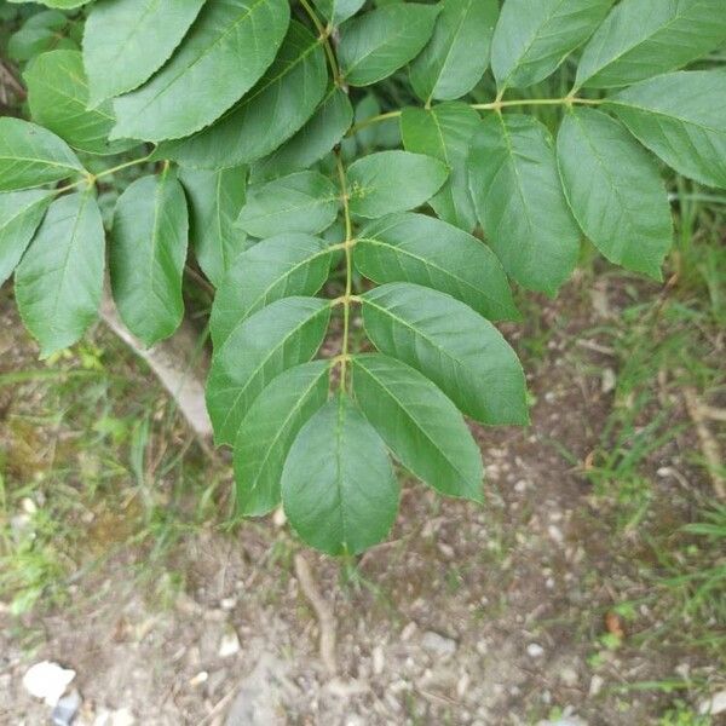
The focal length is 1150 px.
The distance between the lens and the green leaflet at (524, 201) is 17.1 in.
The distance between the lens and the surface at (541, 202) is 17.1 in.
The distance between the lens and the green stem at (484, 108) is 17.9 in.
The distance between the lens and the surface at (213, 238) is 18.4 in.
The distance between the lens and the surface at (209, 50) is 15.9 in.
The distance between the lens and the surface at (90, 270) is 17.6 in.
